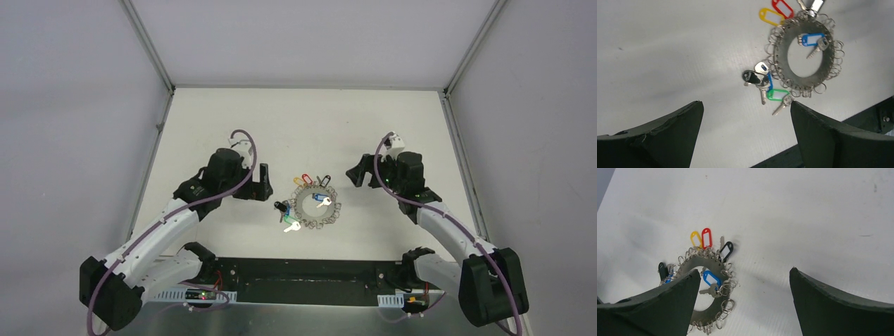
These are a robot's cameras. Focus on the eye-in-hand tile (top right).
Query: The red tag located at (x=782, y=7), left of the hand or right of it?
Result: Hmm, right.
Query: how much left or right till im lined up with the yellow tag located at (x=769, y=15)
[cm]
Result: Something like 3.9 cm to the right.
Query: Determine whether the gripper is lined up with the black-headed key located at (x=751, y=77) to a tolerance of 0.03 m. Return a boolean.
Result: false
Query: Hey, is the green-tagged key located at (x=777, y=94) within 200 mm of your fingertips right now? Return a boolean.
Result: true
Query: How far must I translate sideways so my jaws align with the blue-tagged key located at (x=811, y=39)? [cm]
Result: I'd say 12.5 cm to the right.
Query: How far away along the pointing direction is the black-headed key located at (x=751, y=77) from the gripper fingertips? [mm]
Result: 103 mm from the fingertips.
